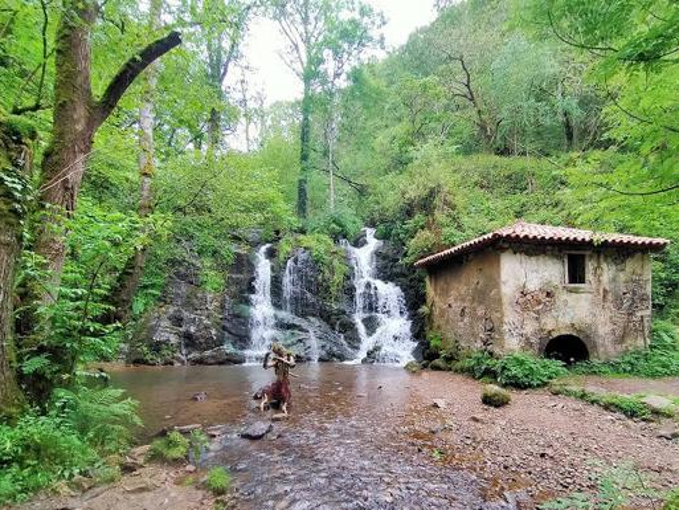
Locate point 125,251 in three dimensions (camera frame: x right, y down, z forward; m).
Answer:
(-3.02, -0.06, 5.75)

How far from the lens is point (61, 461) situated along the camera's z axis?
13.7 ft

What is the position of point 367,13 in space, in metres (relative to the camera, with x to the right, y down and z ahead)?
(1.79, -14.98, 24.09)

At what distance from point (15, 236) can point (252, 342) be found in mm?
12822

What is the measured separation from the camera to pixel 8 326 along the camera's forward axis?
432 centimetres

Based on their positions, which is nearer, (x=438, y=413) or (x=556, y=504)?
(x=556, y=504)

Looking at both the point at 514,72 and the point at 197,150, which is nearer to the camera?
the point at 197,150

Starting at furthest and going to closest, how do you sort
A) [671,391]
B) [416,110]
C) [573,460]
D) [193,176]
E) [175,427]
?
[416,110], [193,176], [671,391], [175,427], [573,460]

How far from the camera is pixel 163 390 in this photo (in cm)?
1003

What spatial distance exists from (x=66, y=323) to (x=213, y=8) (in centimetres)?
484

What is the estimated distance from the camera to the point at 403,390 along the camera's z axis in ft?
31.2

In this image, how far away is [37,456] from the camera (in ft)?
13.3

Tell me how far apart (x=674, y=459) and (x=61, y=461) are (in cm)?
737

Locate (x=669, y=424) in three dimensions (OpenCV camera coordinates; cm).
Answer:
(556, 286, 616)

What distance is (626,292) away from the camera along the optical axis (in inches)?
426

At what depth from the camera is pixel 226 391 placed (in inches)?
385

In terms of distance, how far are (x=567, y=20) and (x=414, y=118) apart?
22.3 m

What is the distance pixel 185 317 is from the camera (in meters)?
16.6

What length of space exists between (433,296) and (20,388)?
1257cm

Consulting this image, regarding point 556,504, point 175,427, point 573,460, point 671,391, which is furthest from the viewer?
point 671,391

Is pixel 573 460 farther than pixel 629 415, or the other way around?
pixel 629 415

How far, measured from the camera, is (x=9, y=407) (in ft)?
13.8

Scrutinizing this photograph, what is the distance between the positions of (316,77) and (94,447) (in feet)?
78.1
